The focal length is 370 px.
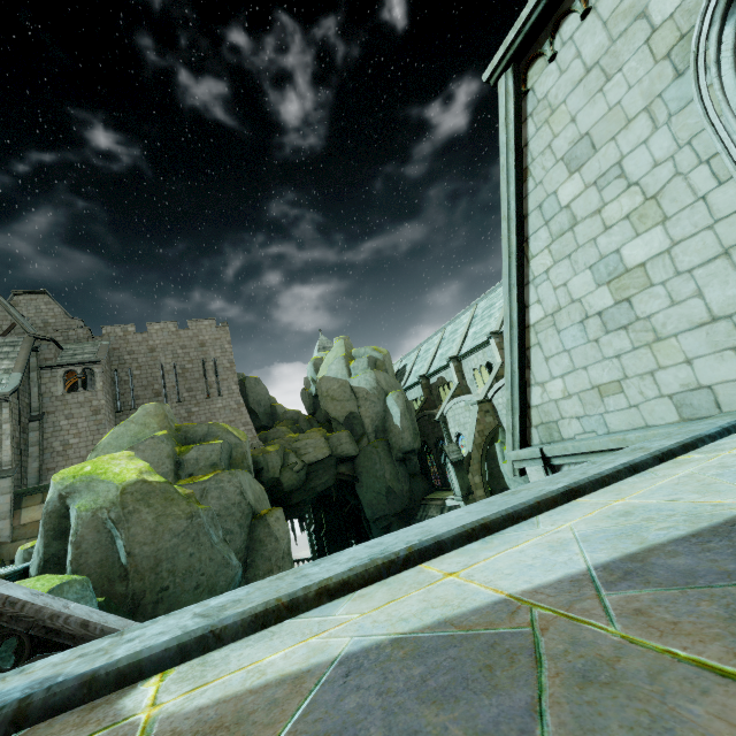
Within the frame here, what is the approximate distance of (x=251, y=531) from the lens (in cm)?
1902

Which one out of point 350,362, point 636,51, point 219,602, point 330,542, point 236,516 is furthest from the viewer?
point 330,542

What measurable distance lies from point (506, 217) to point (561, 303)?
173cm

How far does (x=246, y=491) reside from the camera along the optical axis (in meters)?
19.5

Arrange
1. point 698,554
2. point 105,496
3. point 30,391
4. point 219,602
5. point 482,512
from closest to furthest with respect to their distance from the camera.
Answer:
1. point 698,554
2. point 219,602
3. point 482,512
4. point 105,496
5. point 30,391

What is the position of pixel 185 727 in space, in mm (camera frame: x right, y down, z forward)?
(-507, 999, 1023)

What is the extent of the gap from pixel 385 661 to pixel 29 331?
112ft

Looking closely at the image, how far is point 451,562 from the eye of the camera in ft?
5.90

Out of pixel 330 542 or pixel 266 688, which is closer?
pixel 266 688

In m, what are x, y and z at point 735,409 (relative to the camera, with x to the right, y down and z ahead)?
(4.02, 0.46, 4.02)

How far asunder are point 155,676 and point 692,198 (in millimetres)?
6042

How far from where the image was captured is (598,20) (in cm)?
473

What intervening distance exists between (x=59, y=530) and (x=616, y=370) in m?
14.5

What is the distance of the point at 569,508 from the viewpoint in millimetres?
2203

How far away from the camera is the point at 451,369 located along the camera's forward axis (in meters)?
35.1

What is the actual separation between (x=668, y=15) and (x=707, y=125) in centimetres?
141

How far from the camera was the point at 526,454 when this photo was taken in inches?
245

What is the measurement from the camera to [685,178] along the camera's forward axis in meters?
4.14

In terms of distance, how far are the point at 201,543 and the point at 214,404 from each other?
21660mm

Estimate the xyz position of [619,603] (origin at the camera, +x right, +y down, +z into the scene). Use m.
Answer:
(0.74, 0.69, 1.08)

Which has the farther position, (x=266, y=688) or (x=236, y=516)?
(x=236, y=516)

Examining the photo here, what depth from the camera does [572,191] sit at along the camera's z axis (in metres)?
5.35
